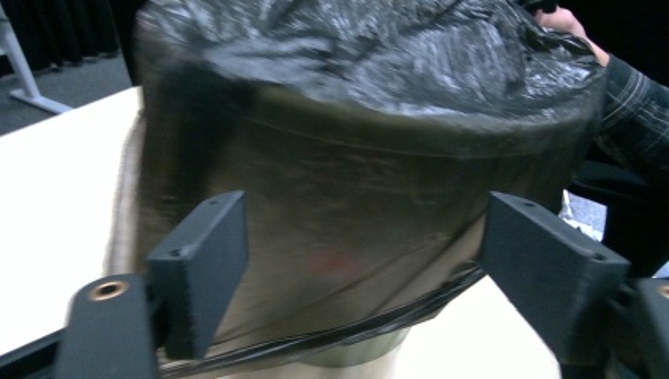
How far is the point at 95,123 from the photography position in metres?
0.441

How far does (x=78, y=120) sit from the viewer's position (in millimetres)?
440

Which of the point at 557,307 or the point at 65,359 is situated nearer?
the point at 65,359

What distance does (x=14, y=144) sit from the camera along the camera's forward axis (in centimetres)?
38.5

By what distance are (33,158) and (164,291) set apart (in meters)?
0.427

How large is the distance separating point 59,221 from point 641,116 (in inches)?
23.89

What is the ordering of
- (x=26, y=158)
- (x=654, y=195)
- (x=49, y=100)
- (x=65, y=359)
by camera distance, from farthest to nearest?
(x=49, y=100)
(x=654, y=195)
(x=26, y=158)
(x=65, y=359)

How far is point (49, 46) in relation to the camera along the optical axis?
2.059m

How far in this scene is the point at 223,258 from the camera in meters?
0.082

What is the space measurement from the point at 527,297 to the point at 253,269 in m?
0.093

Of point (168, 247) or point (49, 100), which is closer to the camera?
point (168, 247)

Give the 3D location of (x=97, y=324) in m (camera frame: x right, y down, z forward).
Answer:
(-0.039, 0.022, 0.055)

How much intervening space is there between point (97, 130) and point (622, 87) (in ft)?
2.026

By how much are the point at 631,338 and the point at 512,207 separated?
0.035 metres

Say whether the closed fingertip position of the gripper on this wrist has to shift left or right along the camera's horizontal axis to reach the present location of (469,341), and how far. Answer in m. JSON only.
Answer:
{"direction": "right", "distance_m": 0.094}

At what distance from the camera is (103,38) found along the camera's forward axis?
2331 millimetres

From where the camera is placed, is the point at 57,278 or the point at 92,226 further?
the point at 92,226

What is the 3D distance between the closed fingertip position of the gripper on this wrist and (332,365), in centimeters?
16.7

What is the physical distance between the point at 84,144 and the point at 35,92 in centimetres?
186.7

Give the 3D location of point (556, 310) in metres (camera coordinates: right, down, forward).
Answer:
(0.048, 0.026, 0.073)

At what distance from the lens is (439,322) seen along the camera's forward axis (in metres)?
0.271

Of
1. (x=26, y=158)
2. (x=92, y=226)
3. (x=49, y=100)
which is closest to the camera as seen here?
(x=92, y=226)

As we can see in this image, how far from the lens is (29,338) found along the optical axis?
0.739 feet

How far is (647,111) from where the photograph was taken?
379mm

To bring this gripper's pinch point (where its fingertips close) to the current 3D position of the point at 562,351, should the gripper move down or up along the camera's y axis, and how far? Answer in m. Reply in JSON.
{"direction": "down", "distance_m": 0.027}

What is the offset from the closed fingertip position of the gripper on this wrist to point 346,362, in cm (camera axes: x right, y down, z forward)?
(-0.2, 11.1, 12.2)

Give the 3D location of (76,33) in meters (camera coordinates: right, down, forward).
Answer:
(-1.656, -0.999, 2.179)
